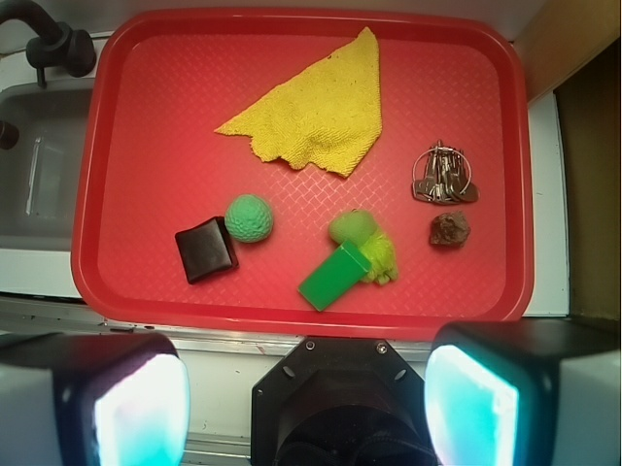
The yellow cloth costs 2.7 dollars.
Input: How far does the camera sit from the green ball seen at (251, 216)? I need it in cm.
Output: About 27.9 centimetres
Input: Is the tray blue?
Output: No, the tray is red.
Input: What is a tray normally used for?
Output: It is used for carrying or holding things.
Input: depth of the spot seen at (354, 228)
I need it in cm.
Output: About 27.9 centimetres
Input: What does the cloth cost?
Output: 2.7 dollars
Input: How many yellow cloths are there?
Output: Just one
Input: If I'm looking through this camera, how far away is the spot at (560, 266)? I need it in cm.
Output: About 30.0 centimetres
